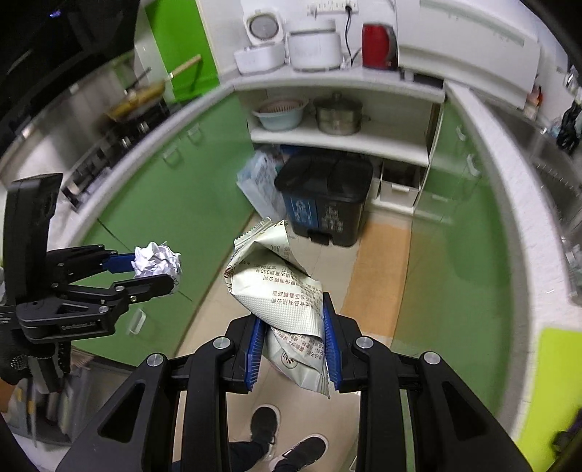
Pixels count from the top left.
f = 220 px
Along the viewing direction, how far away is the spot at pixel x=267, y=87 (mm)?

795mm

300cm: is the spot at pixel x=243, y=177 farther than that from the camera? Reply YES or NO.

NO

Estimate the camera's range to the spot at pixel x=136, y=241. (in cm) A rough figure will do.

63cm

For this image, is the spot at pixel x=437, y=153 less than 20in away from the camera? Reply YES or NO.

NO

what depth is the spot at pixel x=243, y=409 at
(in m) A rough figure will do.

0.76m

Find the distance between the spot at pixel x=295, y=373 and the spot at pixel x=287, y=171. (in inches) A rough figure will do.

38in

